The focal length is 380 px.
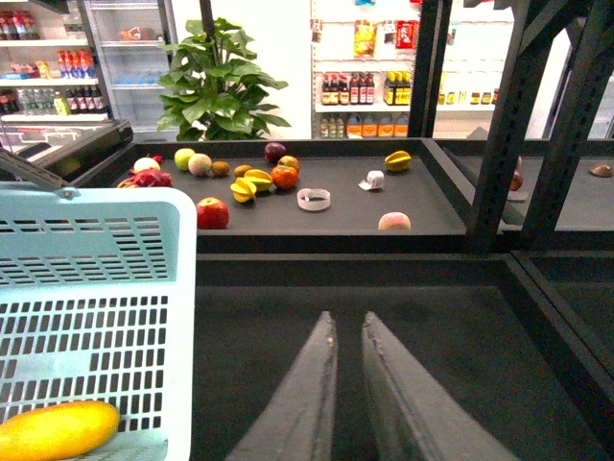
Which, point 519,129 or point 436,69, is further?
point 436,69

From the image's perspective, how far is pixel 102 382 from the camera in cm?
47.1

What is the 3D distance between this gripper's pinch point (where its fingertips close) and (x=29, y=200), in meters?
0.40

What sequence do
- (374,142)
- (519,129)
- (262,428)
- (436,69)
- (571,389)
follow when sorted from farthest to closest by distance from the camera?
(436,69) > (374,142) > (519,129) > (571,389) > (262,428)

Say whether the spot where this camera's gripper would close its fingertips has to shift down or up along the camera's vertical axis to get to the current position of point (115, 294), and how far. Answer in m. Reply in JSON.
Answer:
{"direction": "down", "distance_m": 0.058}

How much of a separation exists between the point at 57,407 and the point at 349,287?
53.6 cm

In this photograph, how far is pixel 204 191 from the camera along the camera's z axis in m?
1.21

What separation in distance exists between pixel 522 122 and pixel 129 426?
0.77 meters

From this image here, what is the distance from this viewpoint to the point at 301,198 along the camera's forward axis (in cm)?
113.0

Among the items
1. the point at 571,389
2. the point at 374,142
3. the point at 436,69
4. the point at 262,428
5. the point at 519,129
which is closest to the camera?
the point at 262,428

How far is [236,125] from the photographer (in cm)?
205.2

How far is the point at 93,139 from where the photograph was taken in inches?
48.35

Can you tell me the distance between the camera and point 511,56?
2.083ft

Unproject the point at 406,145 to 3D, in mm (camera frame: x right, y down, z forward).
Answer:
(376, -341, 1449)

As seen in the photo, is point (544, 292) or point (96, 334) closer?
point (96, 334)

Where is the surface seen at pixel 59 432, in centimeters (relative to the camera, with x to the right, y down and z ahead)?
(-25.8, 20.5, 39.3)

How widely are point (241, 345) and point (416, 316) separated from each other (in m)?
0.33

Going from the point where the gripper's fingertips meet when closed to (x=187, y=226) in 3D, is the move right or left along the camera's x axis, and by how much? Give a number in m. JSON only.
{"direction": "left", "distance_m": 0.129}

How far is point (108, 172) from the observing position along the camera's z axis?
1260 mm

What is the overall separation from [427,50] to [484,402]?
149.4 cm

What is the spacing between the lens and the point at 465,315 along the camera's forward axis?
724mm

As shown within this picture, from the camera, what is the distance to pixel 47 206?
384 millimetres

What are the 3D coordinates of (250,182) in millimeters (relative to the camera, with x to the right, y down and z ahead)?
(-171, -159, 1162)

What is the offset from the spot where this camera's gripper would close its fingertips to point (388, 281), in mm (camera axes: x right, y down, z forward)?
(161, 75, 700)

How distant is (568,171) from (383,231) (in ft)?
1.22

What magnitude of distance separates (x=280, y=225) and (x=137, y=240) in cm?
60.3
